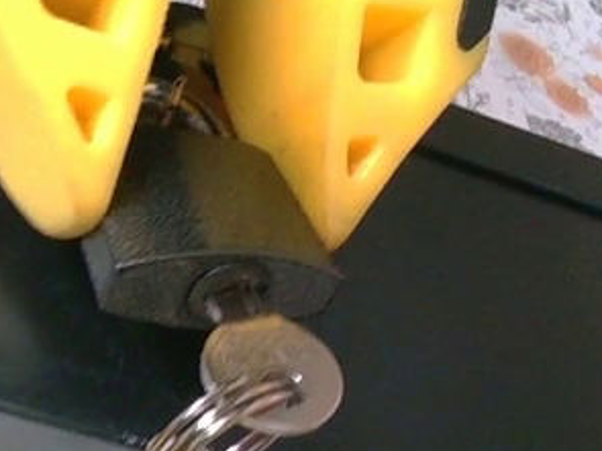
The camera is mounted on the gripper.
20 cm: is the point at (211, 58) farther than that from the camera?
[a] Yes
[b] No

b

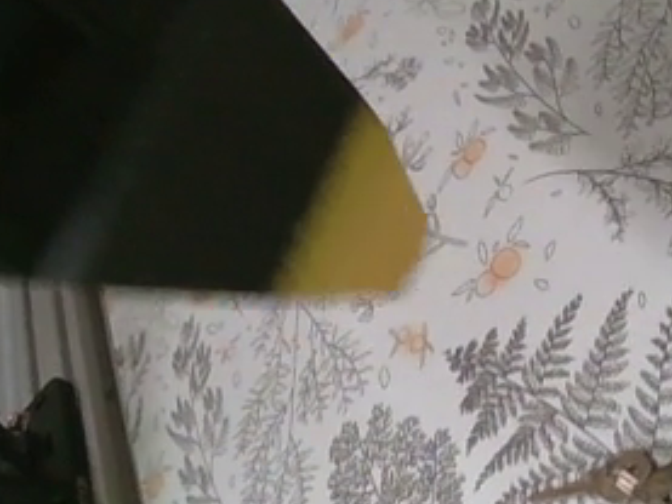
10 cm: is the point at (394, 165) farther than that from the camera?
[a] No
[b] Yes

b

